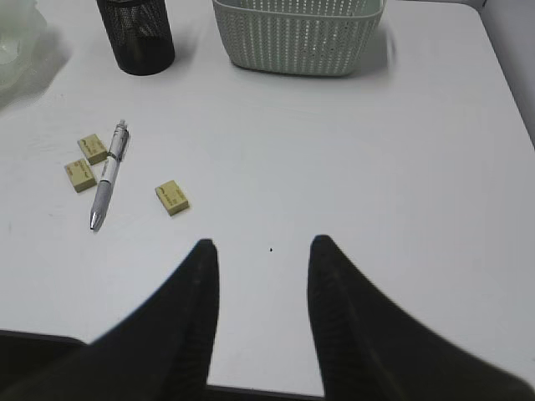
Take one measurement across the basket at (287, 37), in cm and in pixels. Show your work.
True size ≈ 17.1 cm
Opposite edges: (221, 38), (369, 38)
Size in pixels = 369 − 221 = 148 px
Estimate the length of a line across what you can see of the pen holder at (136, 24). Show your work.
True size ≈ 7.2 cm
Opposite edges: (109, 40), (169, 27)
Size in pixels = √((169 − 109)² + (40 − 27)²) = 61 px
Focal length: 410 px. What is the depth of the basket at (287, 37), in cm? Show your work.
Depth = focal length × true size / size in pixels = 410 × 17.1 / 148 = 47.4 cm
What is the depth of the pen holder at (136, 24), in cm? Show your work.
Depth = focal length × true size / size in pixels = 410 × 7.2 / 61 = 48.4 cm
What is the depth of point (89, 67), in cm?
52.5
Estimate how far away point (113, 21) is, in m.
0.469
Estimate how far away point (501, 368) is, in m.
0.311
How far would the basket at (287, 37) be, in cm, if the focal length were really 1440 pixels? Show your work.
Depth = focal length × true size / size in pixels = 1440 × 17.1 / 148 = 166.4 cm
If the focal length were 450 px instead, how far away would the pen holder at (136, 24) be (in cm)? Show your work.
Depth = focal length × true size / size in pixels = 450 × 7.2 / 61 = 53.1 cm
